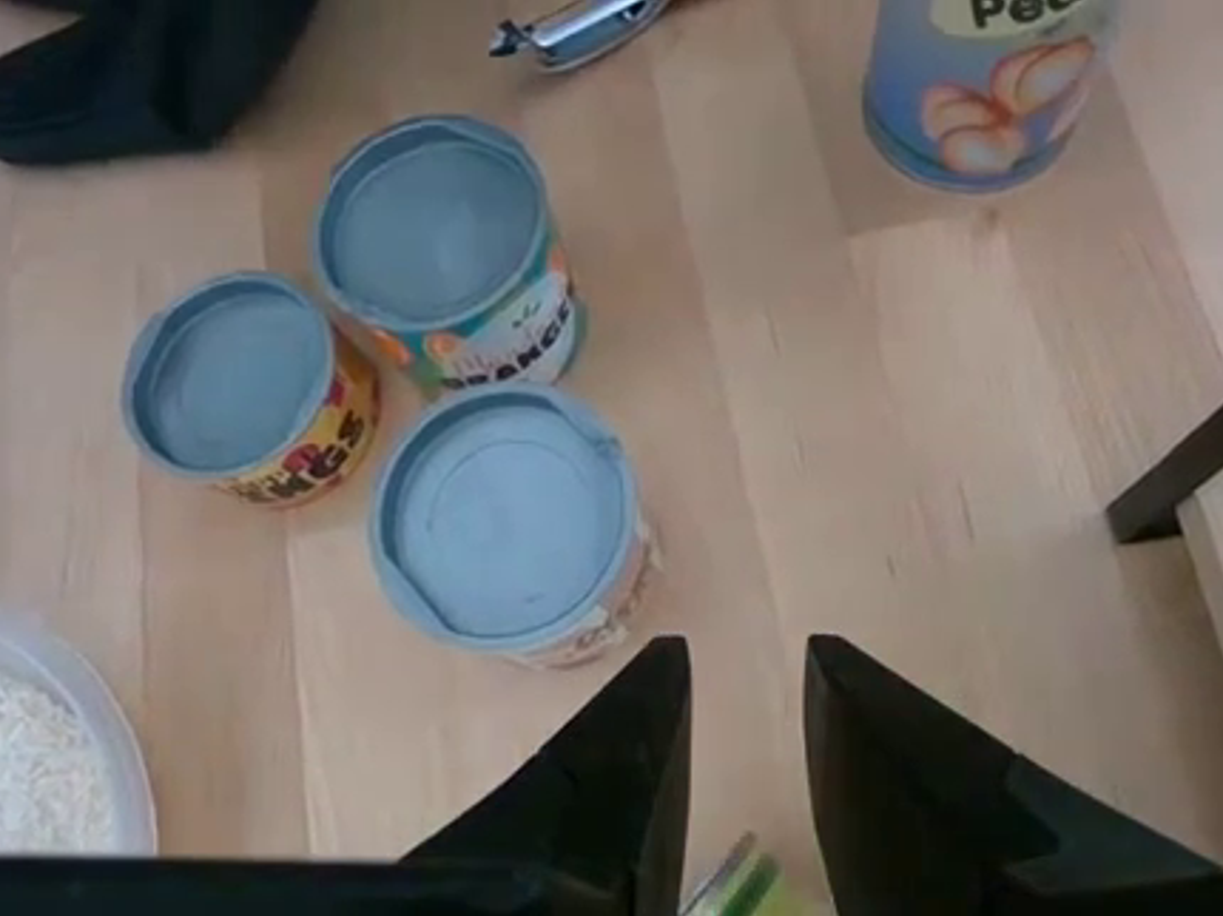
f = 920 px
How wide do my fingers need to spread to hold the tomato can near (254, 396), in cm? 7.0
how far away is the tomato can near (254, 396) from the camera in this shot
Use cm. 26.5
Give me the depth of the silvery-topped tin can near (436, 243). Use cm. 24.5
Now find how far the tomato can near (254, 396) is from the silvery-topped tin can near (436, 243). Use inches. 2.8
